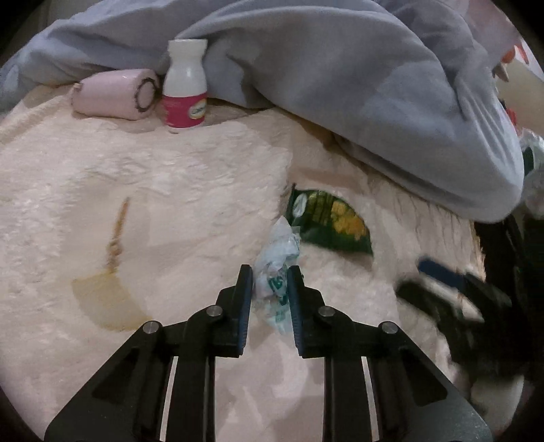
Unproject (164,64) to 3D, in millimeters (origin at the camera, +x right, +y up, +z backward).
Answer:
(-115, 174, -161)

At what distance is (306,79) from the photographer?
0.510 feet

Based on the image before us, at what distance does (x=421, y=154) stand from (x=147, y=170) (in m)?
0.247

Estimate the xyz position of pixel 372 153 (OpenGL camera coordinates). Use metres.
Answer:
(0.112, 0.075, -0.201)

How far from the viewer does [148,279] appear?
0.404ft

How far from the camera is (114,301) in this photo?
10.8 centimetres

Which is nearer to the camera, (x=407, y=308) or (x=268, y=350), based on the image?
(x=268, y=350)

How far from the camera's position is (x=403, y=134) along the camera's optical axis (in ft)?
0.481

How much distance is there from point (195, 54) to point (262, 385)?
27.4cm

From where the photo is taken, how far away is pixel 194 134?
6.84 inches

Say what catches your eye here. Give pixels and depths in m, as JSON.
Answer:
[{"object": "bunched grey-blue duvet", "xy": [357, 74], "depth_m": 0.135}, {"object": "pink bedspread", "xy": [163, 190], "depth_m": 0.150}, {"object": "pink label", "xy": [180, 111], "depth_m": 0.174}, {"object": "crumpled pale blue-white plastic wrapper", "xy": [277, 272], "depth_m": 0.105}, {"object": "pink roll", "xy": [117, 93], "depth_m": 0.152}]

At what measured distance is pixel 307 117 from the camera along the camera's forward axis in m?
0.191

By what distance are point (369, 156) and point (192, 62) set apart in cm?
20.8

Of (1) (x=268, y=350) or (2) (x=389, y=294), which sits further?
(2) (x=389, y=294)

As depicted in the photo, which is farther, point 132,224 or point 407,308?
point 407,308

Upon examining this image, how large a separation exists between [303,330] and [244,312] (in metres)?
0.026

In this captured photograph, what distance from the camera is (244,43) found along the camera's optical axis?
5.63 inches

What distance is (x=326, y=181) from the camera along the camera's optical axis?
20.0 cm
